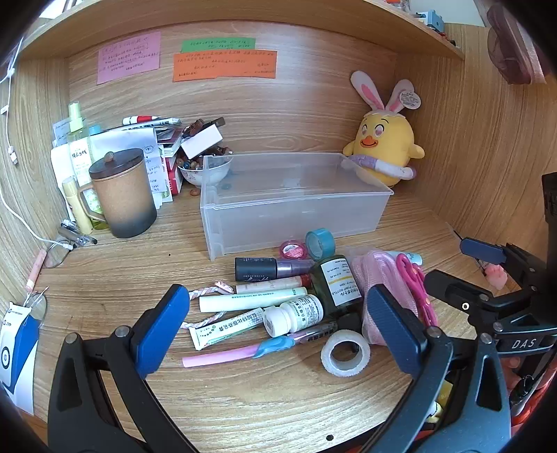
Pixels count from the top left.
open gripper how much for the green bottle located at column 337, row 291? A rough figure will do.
About 4 centimeters across.
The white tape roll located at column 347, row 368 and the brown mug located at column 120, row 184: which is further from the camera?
The more distant is the brown mug.
